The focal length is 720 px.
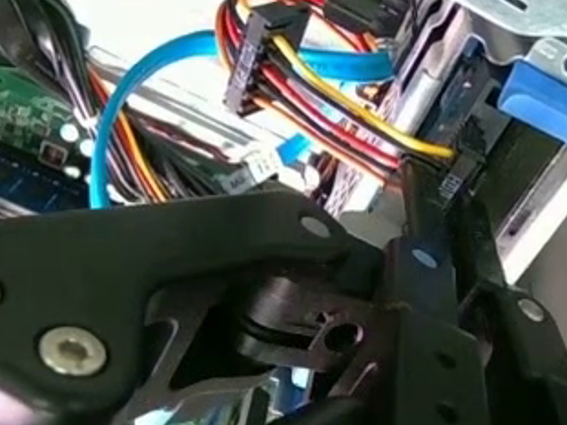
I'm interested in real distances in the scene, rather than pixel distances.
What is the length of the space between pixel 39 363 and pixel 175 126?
26.4cm

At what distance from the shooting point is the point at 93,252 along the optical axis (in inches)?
3.50

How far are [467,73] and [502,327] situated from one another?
65mm

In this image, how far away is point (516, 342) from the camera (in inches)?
4.33

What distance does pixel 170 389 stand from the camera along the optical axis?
104mm

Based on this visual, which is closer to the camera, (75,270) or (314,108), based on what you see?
(75,270)

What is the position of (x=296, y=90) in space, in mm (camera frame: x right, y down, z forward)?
(3, -25, 155)

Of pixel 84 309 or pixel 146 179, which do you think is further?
pixel 146 179

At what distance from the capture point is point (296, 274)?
0.108 metres

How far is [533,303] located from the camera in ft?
0.401

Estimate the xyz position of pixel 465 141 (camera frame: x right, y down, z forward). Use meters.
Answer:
(0.039, -0.015, 0.151)

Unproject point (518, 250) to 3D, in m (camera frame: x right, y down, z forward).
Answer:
(0.055, 0.009, 0.163)

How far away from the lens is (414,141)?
0.489ft

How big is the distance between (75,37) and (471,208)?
0.512 ft

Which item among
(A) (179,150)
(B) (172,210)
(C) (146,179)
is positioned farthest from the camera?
(A) (179,150)

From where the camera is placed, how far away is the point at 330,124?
153 millimetres

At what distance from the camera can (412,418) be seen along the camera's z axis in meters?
0.078

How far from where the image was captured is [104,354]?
0.248 feet

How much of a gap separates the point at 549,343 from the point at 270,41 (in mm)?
83

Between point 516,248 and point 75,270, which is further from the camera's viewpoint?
point 516,248

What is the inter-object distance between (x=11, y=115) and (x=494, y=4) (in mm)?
254

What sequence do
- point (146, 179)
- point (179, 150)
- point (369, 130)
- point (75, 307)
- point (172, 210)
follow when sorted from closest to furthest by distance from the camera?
point (75, 307)
point (172, 210)
point (369, 130)
point (146, 179)
point (179, 150)

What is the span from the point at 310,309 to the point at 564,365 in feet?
0.135
